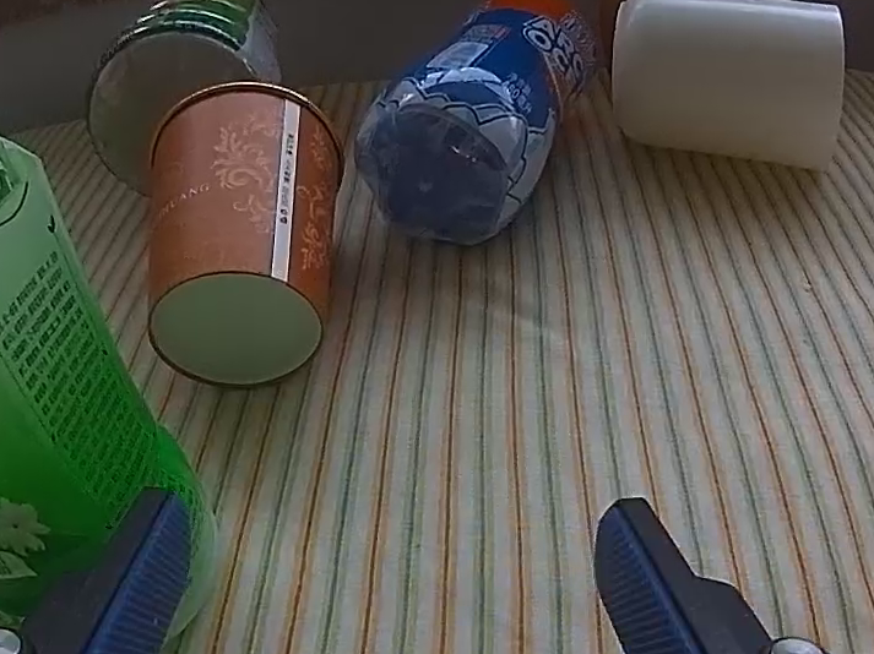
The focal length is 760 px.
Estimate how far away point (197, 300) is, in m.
0.205
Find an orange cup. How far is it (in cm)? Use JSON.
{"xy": [243, 235], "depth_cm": 20.7}
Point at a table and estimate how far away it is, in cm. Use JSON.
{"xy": [807, 407], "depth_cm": 19.7}
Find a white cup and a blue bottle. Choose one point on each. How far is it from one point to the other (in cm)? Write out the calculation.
White cup: pixel (733, 76), depth ≈ 26.6 cm
Blue bottle: pixel (476, 125), depth ≈ 24.1 cm
Gap across the image ≈ 11.2 cm
Depth gap = 26.6 - 24.1 = 2.5 cm
Straight-line distance = √(gap across the image² + depth gap²) = √(11.2² + 2.5²) = 11.5 cm
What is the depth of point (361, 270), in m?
0.274
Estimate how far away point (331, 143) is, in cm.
26.6
